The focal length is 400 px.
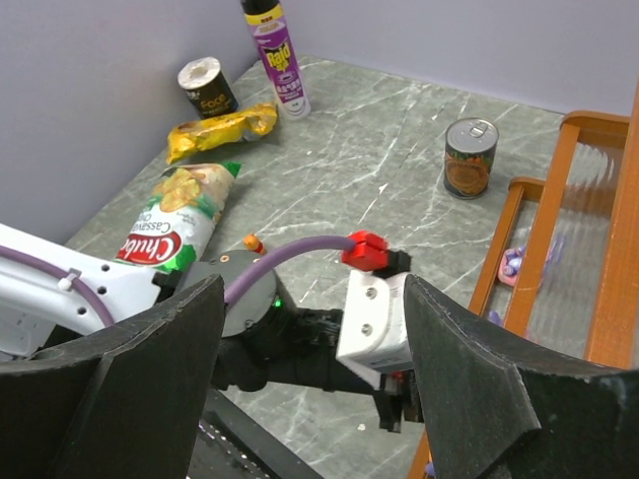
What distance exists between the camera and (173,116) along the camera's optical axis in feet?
3.026

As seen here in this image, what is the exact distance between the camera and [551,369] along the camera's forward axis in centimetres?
6.2

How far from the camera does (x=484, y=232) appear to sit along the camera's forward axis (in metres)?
0.605

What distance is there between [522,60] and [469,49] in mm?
98

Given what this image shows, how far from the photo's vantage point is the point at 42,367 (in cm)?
6.2

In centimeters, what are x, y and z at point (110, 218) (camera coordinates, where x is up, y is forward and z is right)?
(4.2, 81.4, -42.6)

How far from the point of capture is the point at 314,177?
29.35 inches

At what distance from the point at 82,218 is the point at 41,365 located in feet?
2.955

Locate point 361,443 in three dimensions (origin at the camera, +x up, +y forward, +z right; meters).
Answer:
(-0.251, 0.488, 0.052)

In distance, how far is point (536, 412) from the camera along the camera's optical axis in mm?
53

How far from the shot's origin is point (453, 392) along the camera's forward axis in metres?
0.087

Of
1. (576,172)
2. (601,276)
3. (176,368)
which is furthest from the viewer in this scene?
(576,172)

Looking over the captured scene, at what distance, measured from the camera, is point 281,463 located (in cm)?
49.9

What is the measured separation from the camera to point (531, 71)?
0.680 meters

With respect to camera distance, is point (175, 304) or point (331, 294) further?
point (331, 294)

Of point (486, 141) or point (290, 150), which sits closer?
point (486, 141)

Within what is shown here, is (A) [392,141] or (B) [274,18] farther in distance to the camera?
(A) [392,141]

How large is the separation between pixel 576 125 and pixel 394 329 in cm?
43.8

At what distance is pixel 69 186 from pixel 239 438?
23.62 inches

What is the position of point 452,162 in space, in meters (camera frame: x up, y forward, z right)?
(0.116, 0.597, 0.202)

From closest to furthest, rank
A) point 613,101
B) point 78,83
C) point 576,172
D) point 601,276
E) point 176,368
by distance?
point 176,368
point 601,276
point 576,172
point 613,101
point 78,83

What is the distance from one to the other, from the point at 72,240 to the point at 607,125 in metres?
0.915

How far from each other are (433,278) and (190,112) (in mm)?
703
